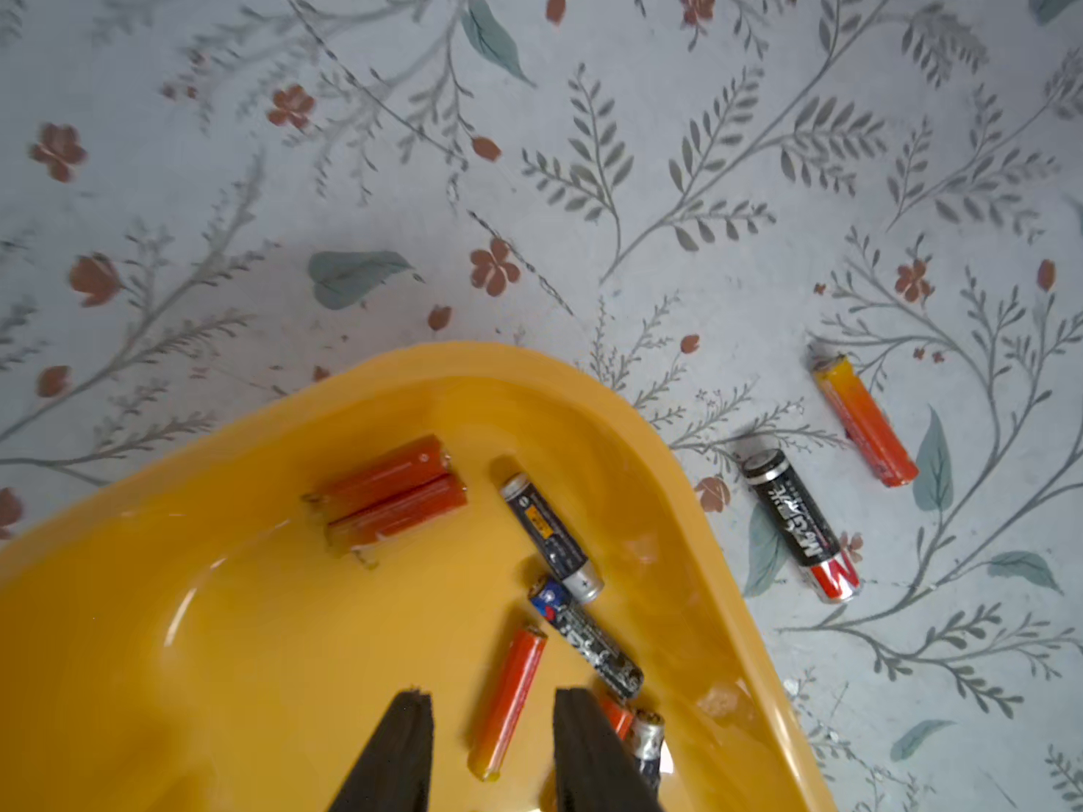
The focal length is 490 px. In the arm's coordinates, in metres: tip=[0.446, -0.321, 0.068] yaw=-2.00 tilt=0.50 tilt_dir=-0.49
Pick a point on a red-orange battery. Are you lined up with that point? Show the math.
Red-orange battery: pixel (439, 497)
Spot straight below the gripper: (500, 618)
Gap right in the picture ≈ -0.018 m
Gap up in the picture ≈ 0.035 m
Picture right, in the arm's axes = (cos(yaw), sin(yaw)) = (cos(-2.00), sin(-2.00)) = (-0.416, -0.909)
Picture up, in the arm's axes = (-sin(yaw), cos(yaw)) = (0.909, -0.416)
Move = gap right × picture right + gap up × picture up = -0.018 × (-0.416, -0.909) + 0.035 × (0.909, -0.416) = (0.039, 0.002) m
Target = tip + move = (0.446, -0.321) + (0.039, 0.002) = (0.485, -0.319) m
Distance to move = √(0.039² + 0.002²) = 0.039 m
Lined up (within 0.02 m)? 0.039 ≥ 0.02, so no
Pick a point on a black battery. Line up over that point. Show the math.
Black battery: pixel (551, 598)
Spot straight below the gripper: (500, 618)
Gap right in the picture ≈ 0.015 m
Gap up in the picture ≈ 0.006 m
Picture right, in the arm's axes = (cos(yaw), sin(yaw)) = (cos(-2.00), sin(-2.00)) = (-0.416, -0.909)
Picture up, in the arm's axes = (-sin(yaw), cos(yaw)) = (0.909, -0.416)
Move = gap right × picture right + gap up × picture up = 0.015 × (-0.416, -0.909) + 0.006 × (0.909, -0.416) = (-0.001, -0.016) m
Target = tip + move = (0.446, -0.321) + (-0.001, -0.016) = (0.445, -0.337) m
Distance to move = √((-0.001)² + (-0.016)²) = 0.016 m
Lined up already (within 0.02 m)? 0.016 < 0.02, so yes
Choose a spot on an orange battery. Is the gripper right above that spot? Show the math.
Orange battery: pixel (870, 433)
Spot straight below the gripper: (500, 618)
Gap right in the picture ≈ 0.117 m
Gap up in the picture ≈ 0.052 m
Picture right, in the arm's axes = (cos(yaw), sin(yaw)) = (cos(-2.00), sin(-2.00)) = (-0.416, -0.909)
Picture up, in the arm's axes = (-sin(yaw), cos(yaw)) = (0.909, -0.416)
Move = gap right × picture right + gap up × picture up = 0.117 × (-0.416, -0.909) + 0.052 × (0.909, -0.416) = (-0.001, -0.128) m
Target = tip + move = (0.446, -0.321) + (-0.001, -0.128) = (0.445, -0.449) m
Distance to move = √((-0.001)² + (-0.128)²) = 0.128 m
Lined up (within 0.02 m)? 0.128 ≥ 0.02, so no
